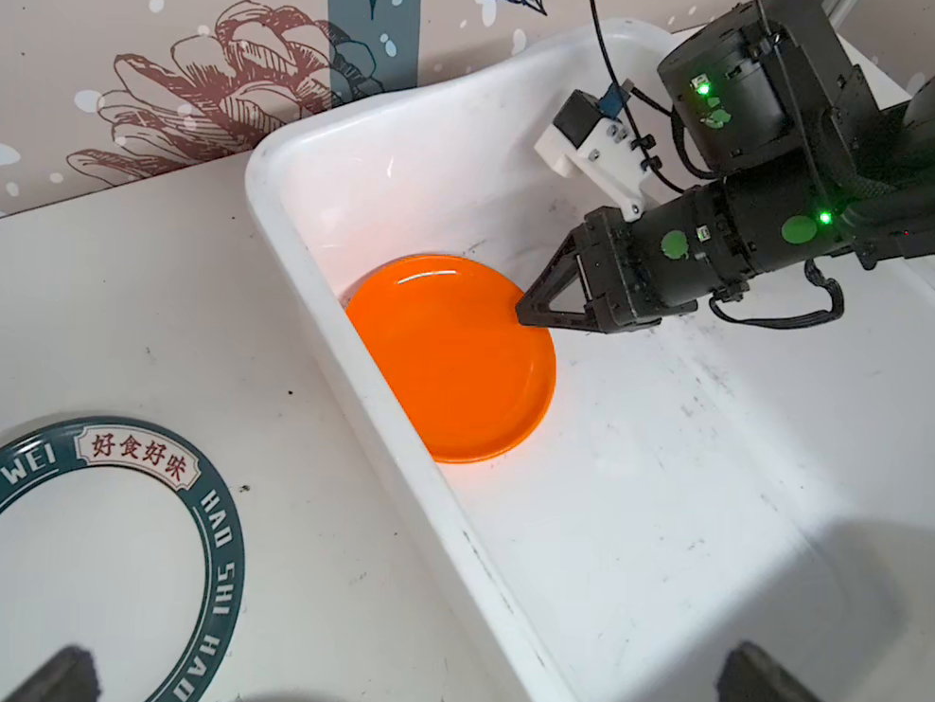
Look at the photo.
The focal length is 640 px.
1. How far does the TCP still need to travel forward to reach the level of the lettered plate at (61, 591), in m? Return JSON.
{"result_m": 0.19}
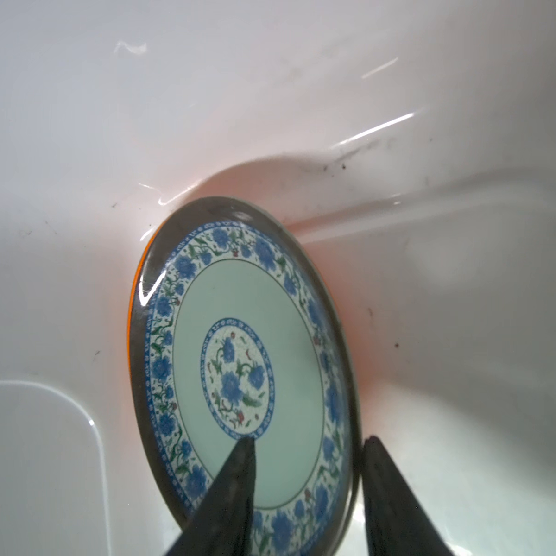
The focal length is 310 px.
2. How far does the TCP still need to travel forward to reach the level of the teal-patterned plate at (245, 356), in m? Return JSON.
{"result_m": 0.04}
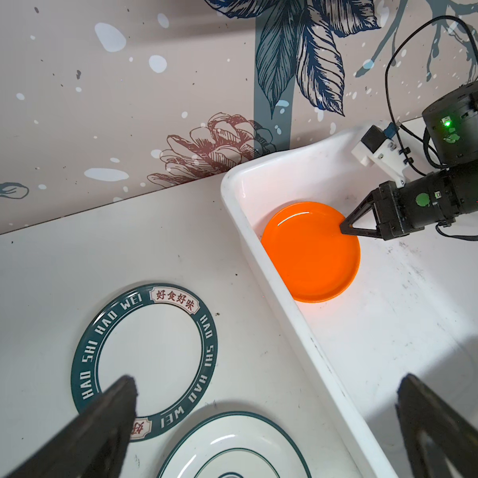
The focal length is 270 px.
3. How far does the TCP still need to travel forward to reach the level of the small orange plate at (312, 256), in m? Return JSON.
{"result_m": 0.30}
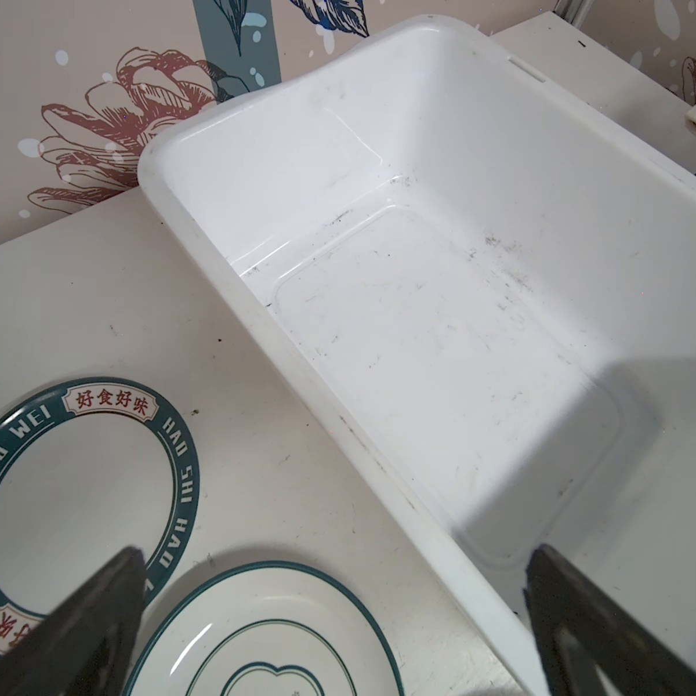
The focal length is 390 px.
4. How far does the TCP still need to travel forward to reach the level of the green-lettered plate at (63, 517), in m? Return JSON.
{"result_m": 0.15}
